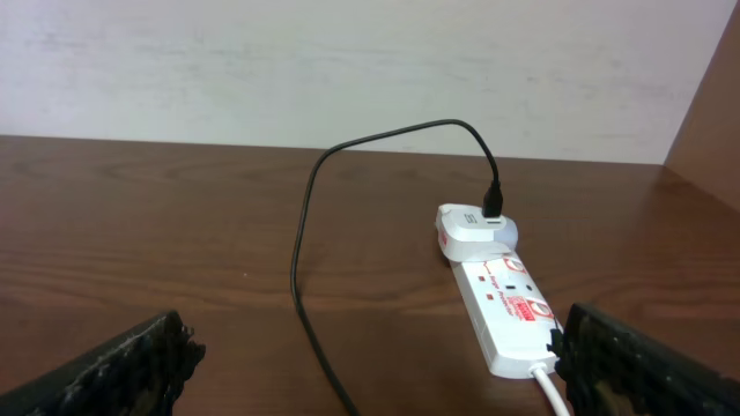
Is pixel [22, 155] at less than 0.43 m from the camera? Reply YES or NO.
NO.
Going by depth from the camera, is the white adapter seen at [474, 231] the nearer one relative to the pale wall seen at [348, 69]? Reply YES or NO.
YES.
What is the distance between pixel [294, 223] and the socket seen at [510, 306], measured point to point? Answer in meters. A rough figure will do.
Close to 0.24 m.
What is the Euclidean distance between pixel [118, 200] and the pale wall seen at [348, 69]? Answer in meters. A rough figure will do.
Around 0.35 m.
